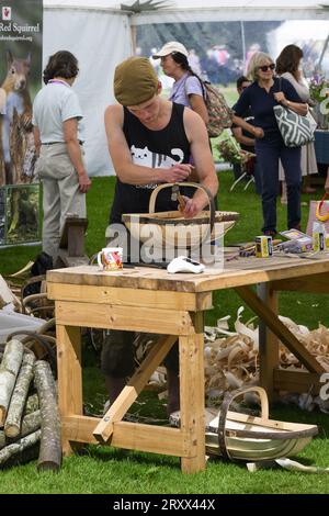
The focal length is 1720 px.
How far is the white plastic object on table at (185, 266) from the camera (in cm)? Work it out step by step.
Edge pixels: (166, 266), (204, 266)
True size ≈ 14.5 cm
Apparent size = 204 − 166 = 38 px
Depth = focal length × true size / apparent size = 1720 × 14.5 / 38 = 656.3 cm
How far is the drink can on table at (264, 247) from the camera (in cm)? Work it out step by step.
Edge pixels: (264, 235), (264, 257)
True size ≈ 9.7 cm
Apparent size = 257 − 235 = 22 px
Depth = focal length × true size / apparent size = 1720 × 9.7 / 22 = 758.4 cm
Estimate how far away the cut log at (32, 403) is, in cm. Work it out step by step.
Edge pixels: (32, 394), (32, 412)
True size ≈ 7.5 cm
Apparent size = 412 − 394 = 18 px
Depth = focal length × true size / apparent size = 1720 × 7.5 / 18 = 716.7 cm
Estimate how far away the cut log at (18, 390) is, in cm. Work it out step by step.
Edge pixels: (30, 351), (9, 438)
True size ≈ 36.3 cm
Apparent size = √((30 − 9)² + (438 − 351)²) = 89 px
Depth = focal length × true size / apparent size = 1720 × 36.3 / 89 = 701.5 cm
